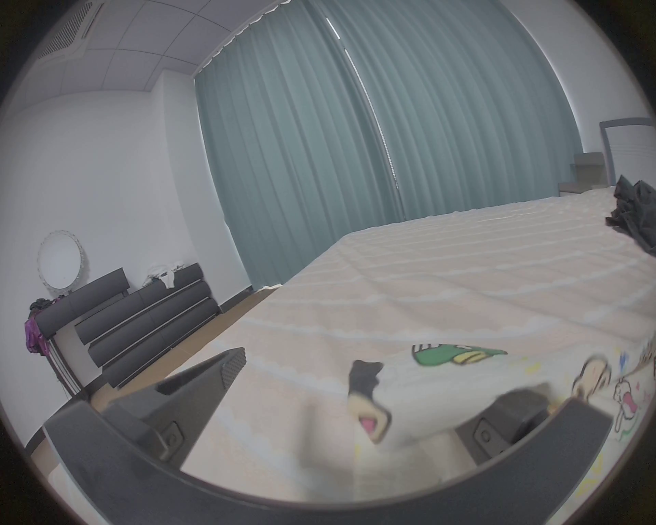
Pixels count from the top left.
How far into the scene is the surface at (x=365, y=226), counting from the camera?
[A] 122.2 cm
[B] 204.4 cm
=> A
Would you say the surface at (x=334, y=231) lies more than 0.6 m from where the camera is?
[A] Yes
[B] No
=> A
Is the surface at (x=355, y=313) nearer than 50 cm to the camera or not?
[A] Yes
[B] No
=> A
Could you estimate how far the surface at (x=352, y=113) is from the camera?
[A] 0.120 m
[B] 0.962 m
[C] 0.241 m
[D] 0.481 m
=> B
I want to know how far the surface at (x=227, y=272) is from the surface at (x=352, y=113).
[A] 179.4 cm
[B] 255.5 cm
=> A
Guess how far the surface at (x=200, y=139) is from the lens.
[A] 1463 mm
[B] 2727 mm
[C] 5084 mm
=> A
